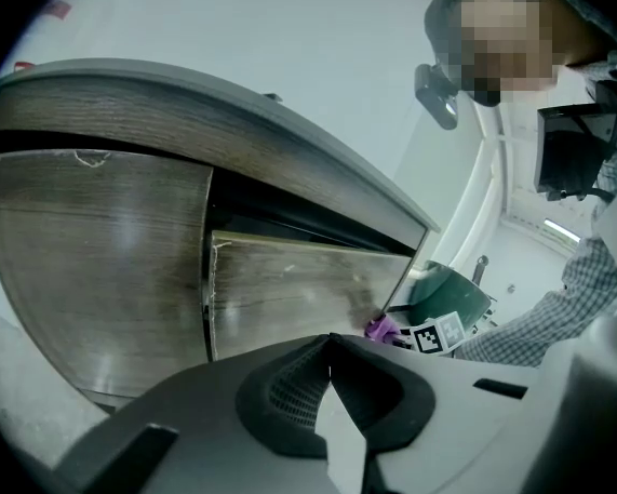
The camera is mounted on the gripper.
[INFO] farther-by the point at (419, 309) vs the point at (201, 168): 125 centimetres
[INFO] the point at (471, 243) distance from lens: 225 centimetres
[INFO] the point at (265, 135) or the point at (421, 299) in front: the point at (265, 135)
